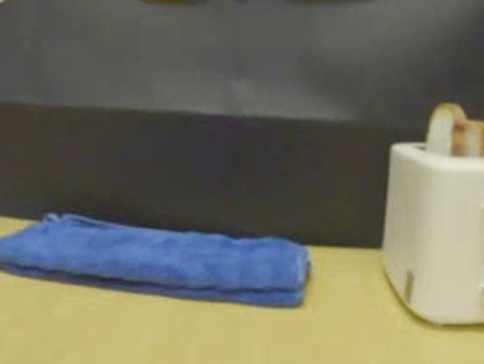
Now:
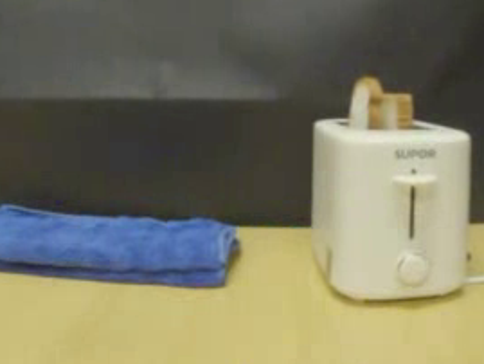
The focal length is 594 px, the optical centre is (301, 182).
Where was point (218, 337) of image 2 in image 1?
[296, 358]
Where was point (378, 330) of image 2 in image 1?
[458, 353]
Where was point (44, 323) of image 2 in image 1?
[121, 339]
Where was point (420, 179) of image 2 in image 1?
out of view
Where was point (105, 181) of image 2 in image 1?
[171, 194]
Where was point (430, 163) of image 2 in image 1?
out of view
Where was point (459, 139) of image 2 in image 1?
out of view
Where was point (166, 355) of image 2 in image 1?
out of view
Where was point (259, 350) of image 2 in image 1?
out of view
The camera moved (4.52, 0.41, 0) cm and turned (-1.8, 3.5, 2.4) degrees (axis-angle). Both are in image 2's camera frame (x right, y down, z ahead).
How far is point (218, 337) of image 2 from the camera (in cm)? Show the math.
In image 1: (296, 358)
Lens distortion: too large to triangulate
Estimated depth ≈ 44.7 cm
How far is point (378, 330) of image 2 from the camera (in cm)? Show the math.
In image 1: (458, 353)
Lens distortion: too large to triangulate
Estimated depth ≈ 46.7 cm
